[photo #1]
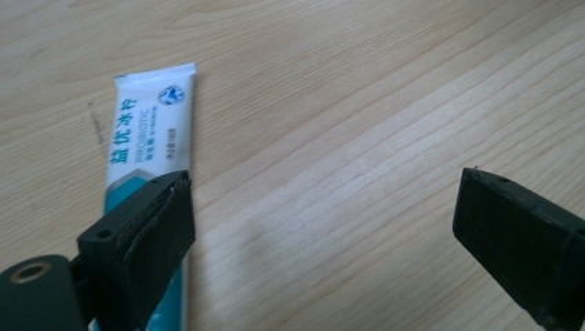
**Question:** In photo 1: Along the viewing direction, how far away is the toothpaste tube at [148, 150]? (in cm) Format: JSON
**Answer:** {"value_cm": 13.7}

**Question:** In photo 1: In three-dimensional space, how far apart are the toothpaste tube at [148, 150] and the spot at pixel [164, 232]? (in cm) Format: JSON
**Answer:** {"value_cm": 7.3}

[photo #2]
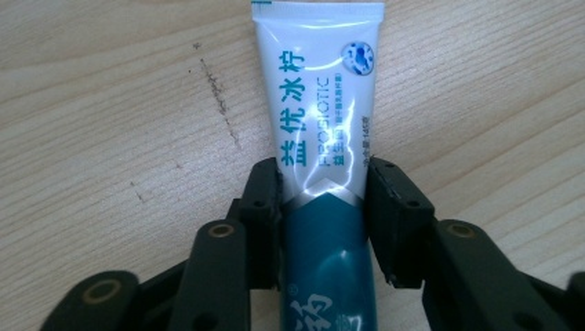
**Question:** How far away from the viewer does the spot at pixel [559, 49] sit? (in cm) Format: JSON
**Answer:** {"value_cm": 11.1}

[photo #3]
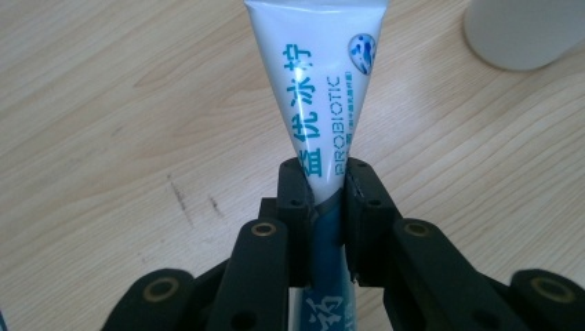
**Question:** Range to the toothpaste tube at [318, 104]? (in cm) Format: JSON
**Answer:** {"value_cm": 8.2}

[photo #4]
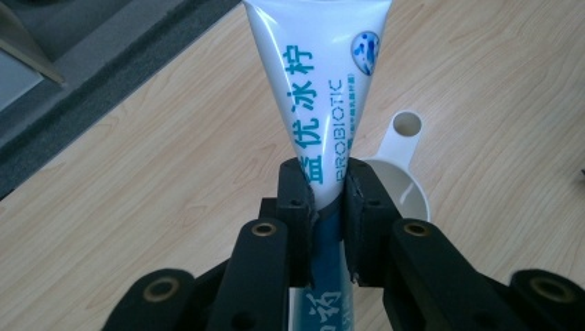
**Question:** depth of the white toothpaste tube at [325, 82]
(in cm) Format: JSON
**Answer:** {"value_cm": 8.0}

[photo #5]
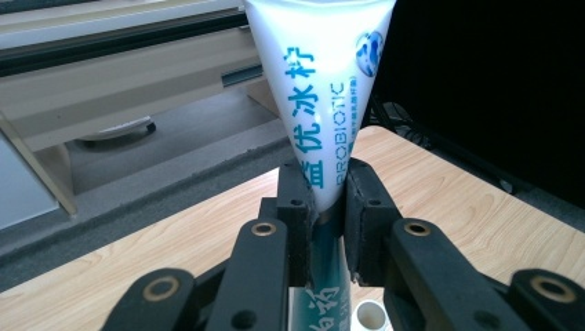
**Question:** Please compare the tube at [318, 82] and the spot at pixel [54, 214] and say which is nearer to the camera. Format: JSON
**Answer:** {"value": "tube at [318, 82]"}

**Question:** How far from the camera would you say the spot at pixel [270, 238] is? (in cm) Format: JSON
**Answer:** {"value_cm": 6.8}

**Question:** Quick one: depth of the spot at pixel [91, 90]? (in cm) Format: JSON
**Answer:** {"value_cm": 113.9}

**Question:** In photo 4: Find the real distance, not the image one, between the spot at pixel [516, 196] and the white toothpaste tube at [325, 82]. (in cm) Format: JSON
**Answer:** {"value_cm": 28.1}

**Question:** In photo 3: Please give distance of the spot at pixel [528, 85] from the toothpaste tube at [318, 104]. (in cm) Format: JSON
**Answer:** {"value_cm": 20.7}

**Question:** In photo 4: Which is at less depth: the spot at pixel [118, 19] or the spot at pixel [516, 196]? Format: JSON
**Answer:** {"value": "spot at pixel [516, 196]"}

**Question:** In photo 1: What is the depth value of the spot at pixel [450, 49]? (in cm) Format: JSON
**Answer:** {"value_cm": 16.3}

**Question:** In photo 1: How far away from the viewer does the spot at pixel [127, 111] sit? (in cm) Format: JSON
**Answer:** {"value_cm": 14.8}

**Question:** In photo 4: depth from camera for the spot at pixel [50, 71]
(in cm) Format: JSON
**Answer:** {"value_cm": 120.7}

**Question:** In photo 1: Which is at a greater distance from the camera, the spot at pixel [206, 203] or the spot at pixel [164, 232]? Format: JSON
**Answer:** {"value": "spot at pixel [206, 203]"}

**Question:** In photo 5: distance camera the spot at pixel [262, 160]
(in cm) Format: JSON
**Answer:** {"value_cm": 157.5}

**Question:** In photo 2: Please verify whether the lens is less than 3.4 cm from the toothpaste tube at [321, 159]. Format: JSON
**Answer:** {"value": false}

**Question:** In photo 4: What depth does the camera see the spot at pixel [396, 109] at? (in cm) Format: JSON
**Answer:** {"value_cm": 31.8}

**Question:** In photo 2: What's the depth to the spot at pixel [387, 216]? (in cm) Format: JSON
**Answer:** {"value_cm": 7.5}

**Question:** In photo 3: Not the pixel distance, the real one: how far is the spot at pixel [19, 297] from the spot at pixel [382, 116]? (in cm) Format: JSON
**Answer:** {"value_cm": 28.8}

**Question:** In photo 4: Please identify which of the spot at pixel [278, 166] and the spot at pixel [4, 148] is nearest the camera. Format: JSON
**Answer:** {"value": "spot at pixel [278, 166]"}

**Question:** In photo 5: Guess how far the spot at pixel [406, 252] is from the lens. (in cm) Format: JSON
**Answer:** {"value_cm": 6.4}

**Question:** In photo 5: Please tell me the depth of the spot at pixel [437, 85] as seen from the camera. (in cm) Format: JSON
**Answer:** {"value_cm": 103.5}

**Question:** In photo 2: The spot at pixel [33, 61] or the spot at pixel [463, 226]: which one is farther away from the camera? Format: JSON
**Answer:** {"value": "spot at pixel [33, 61]"}

